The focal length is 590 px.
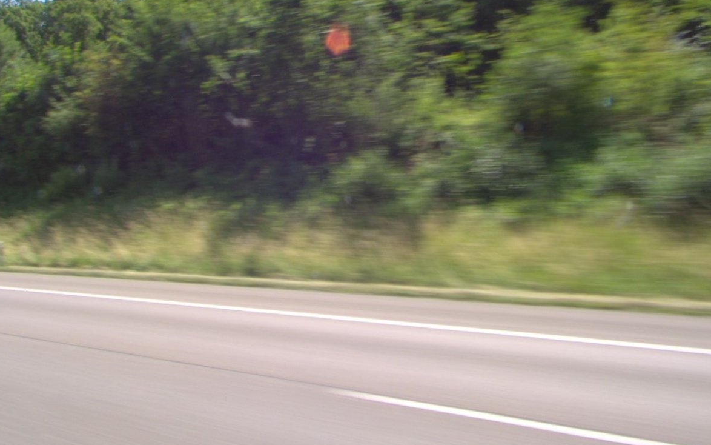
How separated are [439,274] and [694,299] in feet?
17.3

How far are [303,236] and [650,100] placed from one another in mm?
11866

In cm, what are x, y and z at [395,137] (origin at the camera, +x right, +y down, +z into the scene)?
(145, -308, 2280)

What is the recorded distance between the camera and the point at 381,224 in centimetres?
1838

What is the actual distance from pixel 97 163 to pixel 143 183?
207 inches

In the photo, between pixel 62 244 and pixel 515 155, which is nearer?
pixel 515 155

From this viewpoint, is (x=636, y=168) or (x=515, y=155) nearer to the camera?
(x=636, y=168)

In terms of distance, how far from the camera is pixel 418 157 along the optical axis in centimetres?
2290

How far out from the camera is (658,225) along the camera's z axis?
50.6 feet

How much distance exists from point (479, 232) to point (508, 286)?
8.93 feet

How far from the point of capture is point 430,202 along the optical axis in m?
18.6

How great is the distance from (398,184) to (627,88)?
10.6 meters

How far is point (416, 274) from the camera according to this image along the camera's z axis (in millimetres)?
15466

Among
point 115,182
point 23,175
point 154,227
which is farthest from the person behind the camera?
point 23,175

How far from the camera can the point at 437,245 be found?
1639cm

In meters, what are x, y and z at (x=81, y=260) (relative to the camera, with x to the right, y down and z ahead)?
(-10.21, 1.37, 21.27)

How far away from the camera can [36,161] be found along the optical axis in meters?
31.5

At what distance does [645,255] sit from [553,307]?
412 centimetres

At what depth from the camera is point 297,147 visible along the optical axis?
83.8 feet

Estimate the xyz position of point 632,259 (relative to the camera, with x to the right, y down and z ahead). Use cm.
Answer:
(630, 81, 1440)

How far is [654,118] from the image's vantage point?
65.5ft

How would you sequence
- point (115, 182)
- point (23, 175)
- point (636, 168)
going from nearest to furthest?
point (636, 168) → point (115, 182) → point (23, 175)

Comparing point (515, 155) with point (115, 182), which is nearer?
point (515, 155)
